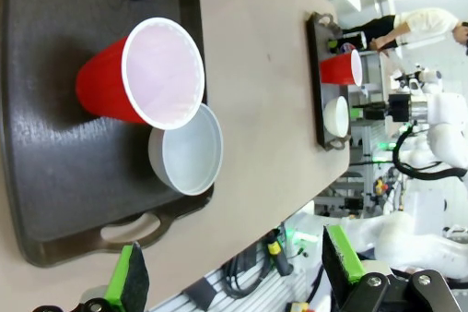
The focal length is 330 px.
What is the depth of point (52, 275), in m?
0.307
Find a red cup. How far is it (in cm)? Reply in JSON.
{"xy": [340, 70], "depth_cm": 87.7}
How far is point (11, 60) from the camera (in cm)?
28.5
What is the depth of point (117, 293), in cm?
9.2
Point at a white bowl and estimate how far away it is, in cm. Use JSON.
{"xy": [186, 153], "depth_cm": 44.6}
